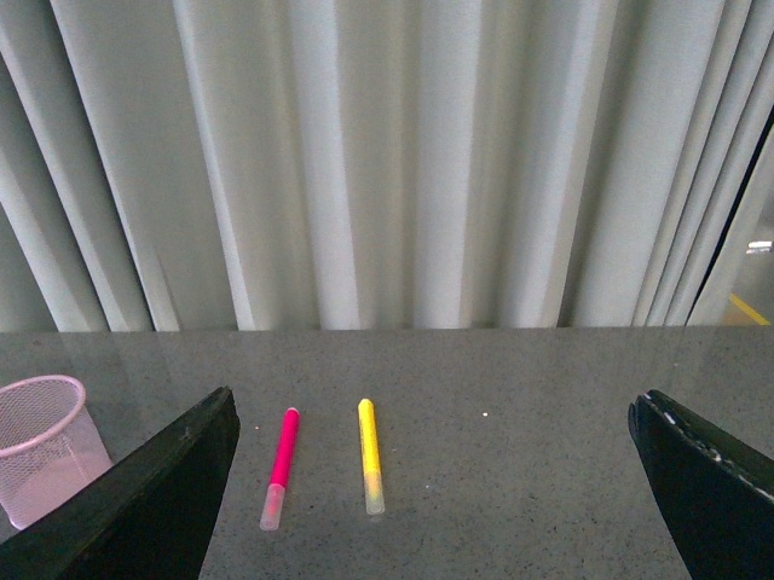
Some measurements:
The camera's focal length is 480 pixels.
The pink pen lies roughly 37 cm from the fingertips.
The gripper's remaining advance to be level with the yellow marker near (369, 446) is 25 cm.
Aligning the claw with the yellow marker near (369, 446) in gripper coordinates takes 3 cm to the left and 29 cm down.
